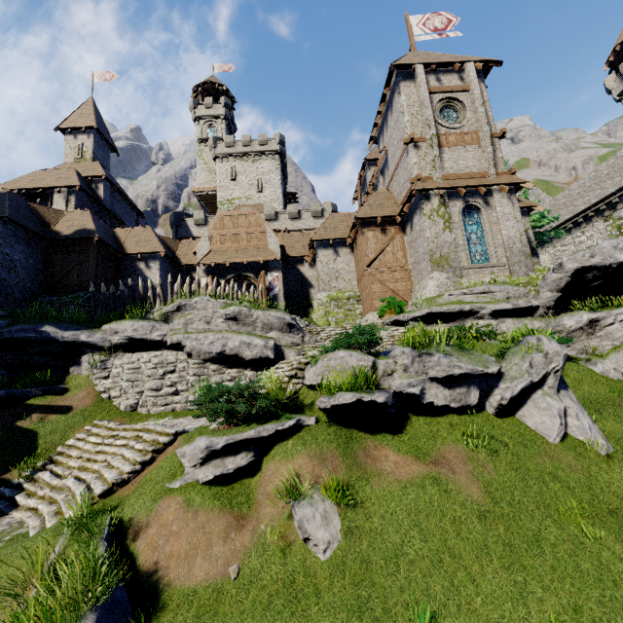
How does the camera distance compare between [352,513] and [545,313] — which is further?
[545,313]

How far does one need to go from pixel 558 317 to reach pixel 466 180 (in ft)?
33.2

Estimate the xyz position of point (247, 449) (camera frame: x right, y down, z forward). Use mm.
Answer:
(-1550, 3347, 7570)

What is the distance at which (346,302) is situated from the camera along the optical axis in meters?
23.0

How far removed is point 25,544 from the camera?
6477 mm

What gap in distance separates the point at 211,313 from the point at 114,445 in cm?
664

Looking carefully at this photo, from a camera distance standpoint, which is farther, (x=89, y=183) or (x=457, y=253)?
(x=89, y=183)

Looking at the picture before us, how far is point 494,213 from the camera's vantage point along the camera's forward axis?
18672 mm

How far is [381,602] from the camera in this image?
17.4 ft

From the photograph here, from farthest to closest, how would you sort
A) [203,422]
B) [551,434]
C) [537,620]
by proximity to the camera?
1. [203,422]
2. [551,434]
3. [537,620]

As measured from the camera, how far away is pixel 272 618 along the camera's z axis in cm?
510

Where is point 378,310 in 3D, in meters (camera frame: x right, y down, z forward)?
(4.35, -0.10, 20.33)

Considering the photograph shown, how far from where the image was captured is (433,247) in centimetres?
1809

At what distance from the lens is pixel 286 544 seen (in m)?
6.27

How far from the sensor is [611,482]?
7.11 meters

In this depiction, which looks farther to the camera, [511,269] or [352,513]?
[511,269]

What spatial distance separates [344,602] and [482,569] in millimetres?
2607

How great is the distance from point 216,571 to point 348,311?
18219 millimetres

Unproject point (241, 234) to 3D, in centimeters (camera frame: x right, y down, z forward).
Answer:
(-546, -607, 2442)

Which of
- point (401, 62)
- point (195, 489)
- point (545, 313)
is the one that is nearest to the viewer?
point (195, 489)

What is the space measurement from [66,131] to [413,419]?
1691 inches

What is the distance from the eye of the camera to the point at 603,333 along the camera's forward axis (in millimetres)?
12234

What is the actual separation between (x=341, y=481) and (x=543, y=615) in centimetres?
379
